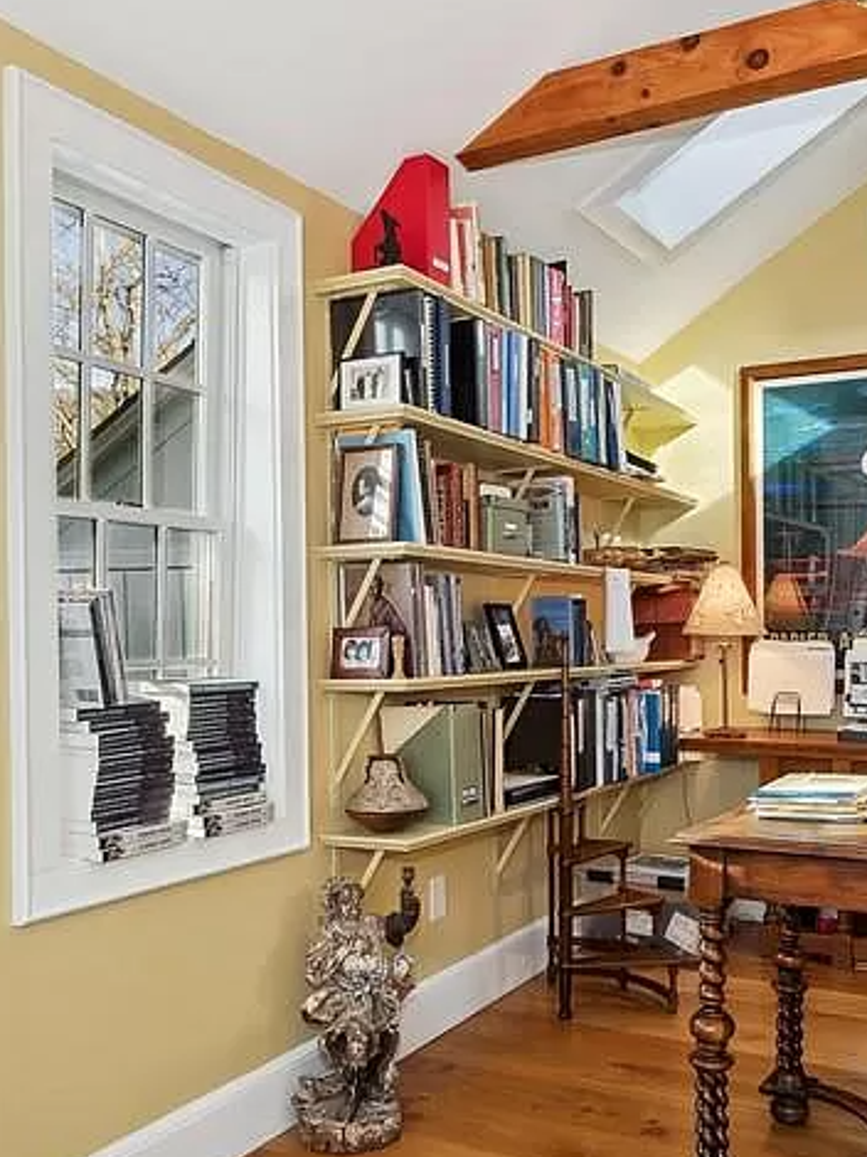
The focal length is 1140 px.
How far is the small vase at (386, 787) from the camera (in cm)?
289.8
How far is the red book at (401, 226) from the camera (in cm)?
296.7
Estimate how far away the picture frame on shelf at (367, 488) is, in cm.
287.7
